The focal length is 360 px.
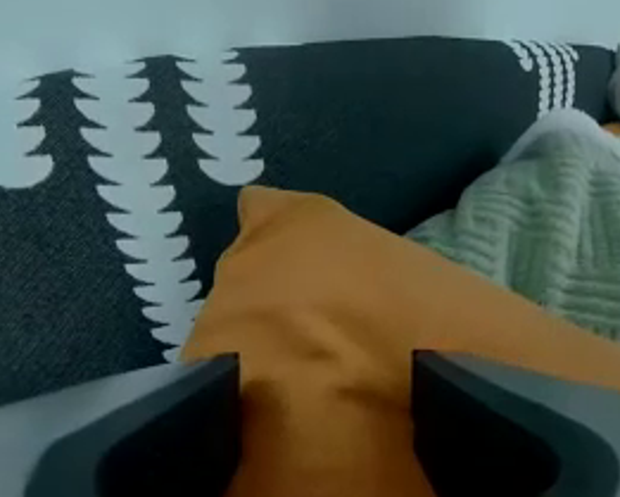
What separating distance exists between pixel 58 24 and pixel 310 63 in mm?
180

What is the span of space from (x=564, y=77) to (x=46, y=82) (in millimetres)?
704

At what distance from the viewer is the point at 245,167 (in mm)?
227

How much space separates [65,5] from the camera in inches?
6.56

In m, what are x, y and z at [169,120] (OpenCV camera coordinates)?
(-0.085, -0.074, 0.196)

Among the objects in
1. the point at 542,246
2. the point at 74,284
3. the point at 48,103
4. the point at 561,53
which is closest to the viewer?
the point at 48,103

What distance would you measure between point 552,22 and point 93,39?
75.0 centimetres

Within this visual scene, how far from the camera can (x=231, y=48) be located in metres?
0.25

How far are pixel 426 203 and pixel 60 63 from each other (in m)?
0.34

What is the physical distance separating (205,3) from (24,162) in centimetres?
16.2

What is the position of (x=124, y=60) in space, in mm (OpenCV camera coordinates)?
(-129, -123, 207)

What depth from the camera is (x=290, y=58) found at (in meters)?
0.24

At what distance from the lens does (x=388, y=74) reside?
0.29 meters

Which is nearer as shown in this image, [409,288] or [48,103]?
[409,288]

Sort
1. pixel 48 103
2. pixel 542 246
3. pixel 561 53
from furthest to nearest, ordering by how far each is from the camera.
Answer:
pixel 561 53
pixel 542 246
pixel 48 103

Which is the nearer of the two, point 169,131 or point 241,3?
point 169,131

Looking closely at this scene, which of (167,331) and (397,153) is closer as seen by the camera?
(167,331)

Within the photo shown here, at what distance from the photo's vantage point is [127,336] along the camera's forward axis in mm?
217

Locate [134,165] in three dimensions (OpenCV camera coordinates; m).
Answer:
(-0.103, -0.046, 0.194)

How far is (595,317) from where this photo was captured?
229 mm

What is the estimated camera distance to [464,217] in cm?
28.9

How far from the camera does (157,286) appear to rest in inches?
8.61

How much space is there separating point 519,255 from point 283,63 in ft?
0.78
